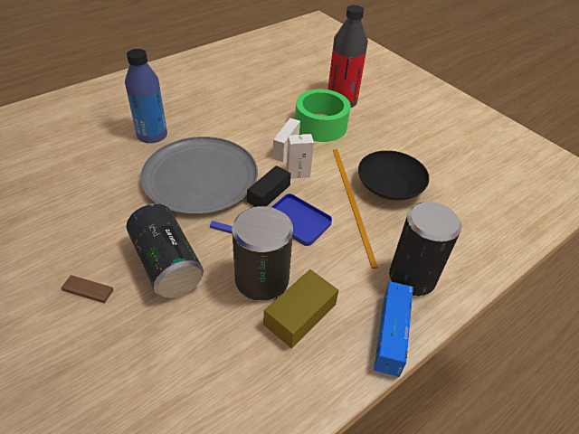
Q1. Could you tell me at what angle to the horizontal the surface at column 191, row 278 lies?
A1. 90°

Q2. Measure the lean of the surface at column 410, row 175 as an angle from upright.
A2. 54°

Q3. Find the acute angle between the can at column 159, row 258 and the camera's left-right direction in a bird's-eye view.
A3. 60°

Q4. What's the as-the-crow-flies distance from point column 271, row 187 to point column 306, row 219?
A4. 7.2 centimeters

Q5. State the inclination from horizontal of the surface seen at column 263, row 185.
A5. 0°

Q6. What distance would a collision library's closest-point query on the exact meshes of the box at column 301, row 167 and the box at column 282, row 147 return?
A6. 2.1 centimeters

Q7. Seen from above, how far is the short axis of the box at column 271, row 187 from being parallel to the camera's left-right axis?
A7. 33°

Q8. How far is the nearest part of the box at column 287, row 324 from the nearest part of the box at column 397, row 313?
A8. 6.0 centimeters

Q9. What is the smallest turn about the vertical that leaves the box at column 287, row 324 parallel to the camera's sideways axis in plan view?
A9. 48°

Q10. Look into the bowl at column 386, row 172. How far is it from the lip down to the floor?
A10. 2.7 centimeters

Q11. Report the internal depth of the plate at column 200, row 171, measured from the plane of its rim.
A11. 1.0 centimeters

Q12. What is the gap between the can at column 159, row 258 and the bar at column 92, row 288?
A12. 4.8 centimeters

